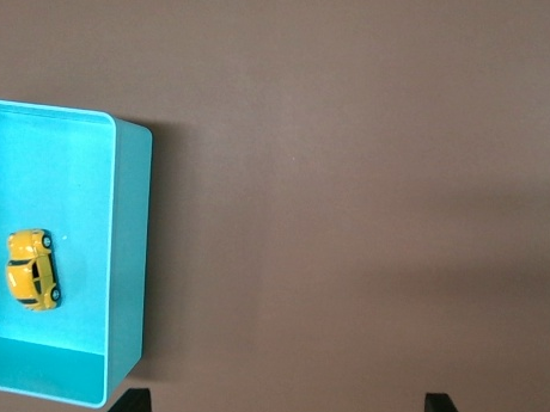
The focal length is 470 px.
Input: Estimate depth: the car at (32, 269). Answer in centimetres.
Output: 56.6 centimetres, roughly.
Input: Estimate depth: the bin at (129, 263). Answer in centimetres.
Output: 53.3 centimetres, roughly.
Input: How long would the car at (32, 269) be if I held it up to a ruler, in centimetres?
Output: Around 10.3 centimetres, longest side.
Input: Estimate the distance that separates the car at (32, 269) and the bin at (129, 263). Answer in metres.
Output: I get 0.138 metres.
